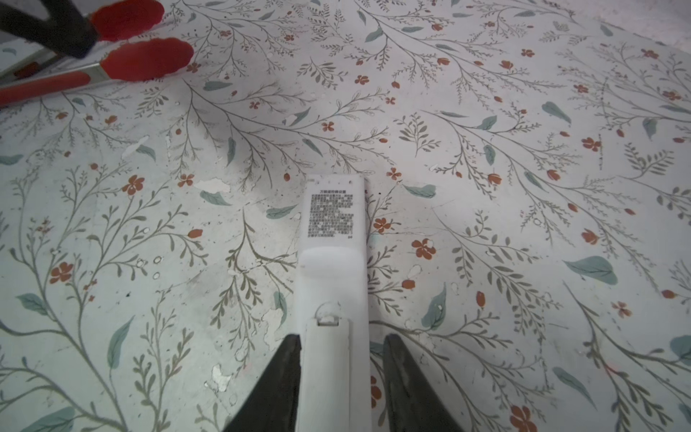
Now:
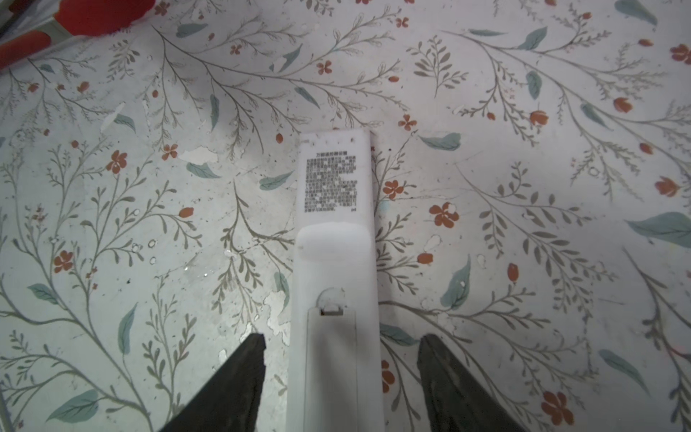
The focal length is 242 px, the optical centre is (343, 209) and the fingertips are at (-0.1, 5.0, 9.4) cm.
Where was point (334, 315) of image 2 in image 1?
[330, 326]
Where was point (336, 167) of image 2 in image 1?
[336, 202]
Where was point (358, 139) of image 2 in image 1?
[355, 182]
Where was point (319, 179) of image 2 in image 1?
[321, 211]
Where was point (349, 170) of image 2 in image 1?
[347, 205]
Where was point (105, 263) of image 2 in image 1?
[107, 276]
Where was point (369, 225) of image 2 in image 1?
[363, 251]
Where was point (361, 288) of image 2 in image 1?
[354, 303]
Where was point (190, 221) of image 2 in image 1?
[198, 241]
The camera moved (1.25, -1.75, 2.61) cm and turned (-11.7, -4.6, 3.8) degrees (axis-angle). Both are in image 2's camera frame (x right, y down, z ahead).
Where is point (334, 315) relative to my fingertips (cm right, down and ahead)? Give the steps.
Match in image 1: (330, 326)
Lens distortion: small
Corrected for the turn = (330, 326) rotated by (11.7, 4.6, -3.8) degrees = (355, 270)
Shift in y = 270 - 315 = -45 px
Pixels from centre = 270 - 209 = 61 px
Depth = (focal length * move down - pixels from centre * move ahead) / shift = (242 * (-1.75) - 61 * 2.61) / (-45) = (-423.5 - 159.21) / (-45) = -582.71 / (-45) = 12.9 cm
Right of the camera ≈ -0.5 cm
Down from the camera ≈ 5.4 cm
From the fingertips = (right, down, depth) - fingertips = (-0.5, 5.4, 12.9) - (-0.1, 5.0, 9.4) = (-0.4, 0.4, 3.5) cm
Would the fingertips close on that exact spot? no
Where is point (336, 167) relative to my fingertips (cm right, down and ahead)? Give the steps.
Match in image 1: (336, 202)
Lens distortion: small
Corrected for the turn = (336, 202) rotated by (11.7, 4.6, -3.8) degrees = (353, 151)
Shift in x = 353 - 336 = 17 px
Pixels from centre = 353 - 343 = 10 px
Depth = (focal length * move right - pixels from centre * move ahead) / shift = (242 * 1.25 - 10 * 2.61) / 17 = (302.5 - 26.1) / 17 = 276.4 / 17 = 16.3 cm
Right of the camera ≈ -0.5 cm
Down from the camera ≈ -2.6 cm
From the fingertips = (right, down, depth) - fingertips = (-0.5, -2.6, 16.3) - (-0.1, 5.0, 9.4) = (-0.4, -7.6, 6.9) cm
Would the fingertips close on that exact spot? no
